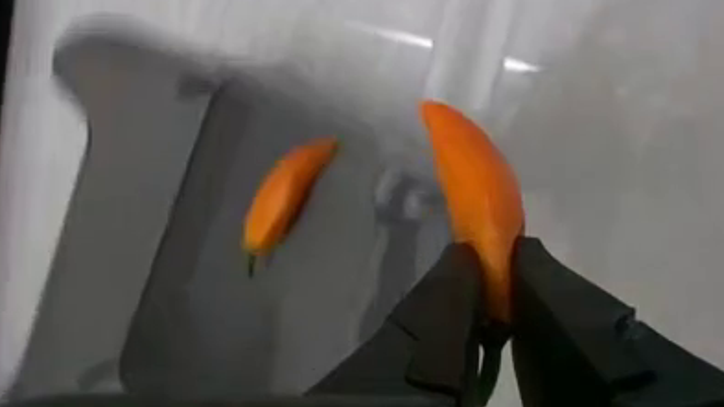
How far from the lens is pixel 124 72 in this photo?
0.279 metres

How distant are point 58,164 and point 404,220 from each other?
170 millimetres

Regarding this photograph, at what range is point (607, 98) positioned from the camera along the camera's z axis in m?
0.214

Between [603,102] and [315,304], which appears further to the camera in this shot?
[315,304]

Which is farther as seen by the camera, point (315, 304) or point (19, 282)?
point (19, 282)

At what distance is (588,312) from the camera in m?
0.074

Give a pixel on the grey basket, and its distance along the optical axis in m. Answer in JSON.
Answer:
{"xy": [194, 264], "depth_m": 0.286}

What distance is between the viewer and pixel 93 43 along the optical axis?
28.2 centimetres

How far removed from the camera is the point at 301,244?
266 millimetres

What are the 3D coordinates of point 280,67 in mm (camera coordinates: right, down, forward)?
(-33, -57, 254)

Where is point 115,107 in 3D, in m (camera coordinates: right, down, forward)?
(-0.111, -0.044, 0.284)

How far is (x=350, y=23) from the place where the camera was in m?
0.241

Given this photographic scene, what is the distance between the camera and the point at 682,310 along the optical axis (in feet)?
0.718

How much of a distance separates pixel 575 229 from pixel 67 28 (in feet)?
0.792

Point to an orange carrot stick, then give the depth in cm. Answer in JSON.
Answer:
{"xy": [474, 201], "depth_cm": 10.4}

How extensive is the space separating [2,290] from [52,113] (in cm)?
9.8

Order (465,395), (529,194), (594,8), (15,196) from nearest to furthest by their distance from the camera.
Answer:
(465,395)
(594,8)
(529,194)
(15,196)

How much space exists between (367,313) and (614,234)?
0.109m

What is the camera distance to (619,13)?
20.6cm
